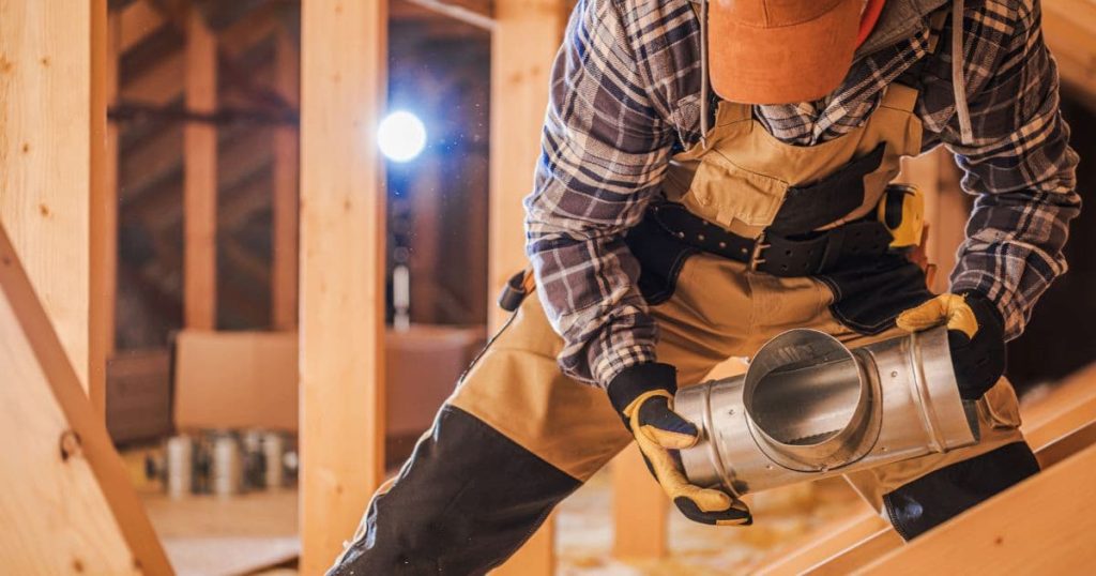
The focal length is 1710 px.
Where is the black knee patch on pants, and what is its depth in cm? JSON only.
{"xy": [957, 488], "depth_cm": 219.7}
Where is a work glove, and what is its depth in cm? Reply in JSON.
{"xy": [667, 440], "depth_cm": 208.6}
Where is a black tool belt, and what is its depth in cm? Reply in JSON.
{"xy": [776, 244], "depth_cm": 228.2}
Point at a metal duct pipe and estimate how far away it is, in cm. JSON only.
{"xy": [825, 410], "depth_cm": 217.0}
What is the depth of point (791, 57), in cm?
193.3
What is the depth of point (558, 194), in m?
2.204
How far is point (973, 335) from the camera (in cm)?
210.4
